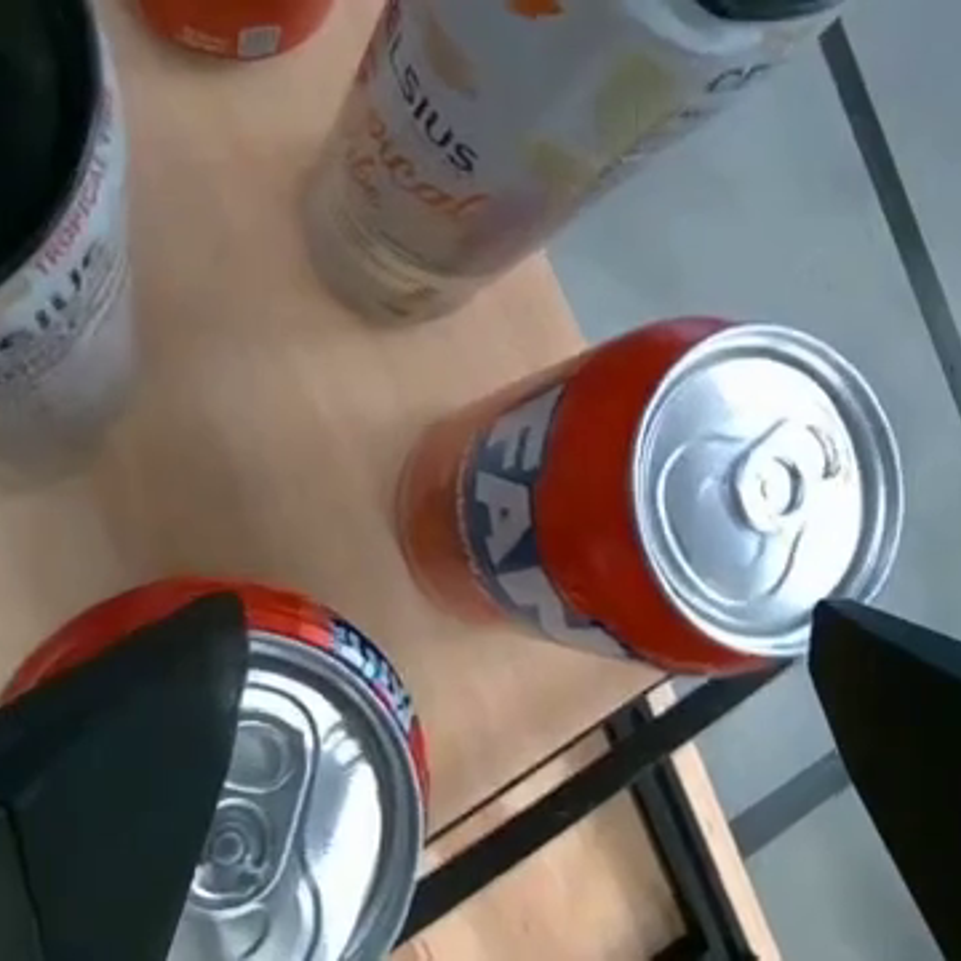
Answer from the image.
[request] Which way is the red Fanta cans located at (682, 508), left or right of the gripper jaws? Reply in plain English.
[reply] The side of the gripper that the red Fanta cans located at (682, 508) is on is the right.
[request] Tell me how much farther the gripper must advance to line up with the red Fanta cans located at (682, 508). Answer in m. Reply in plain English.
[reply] The red Fanta cans located at (682, 508) lies ahead of the gripper tips, along the gripper axis, by 0.032 m.
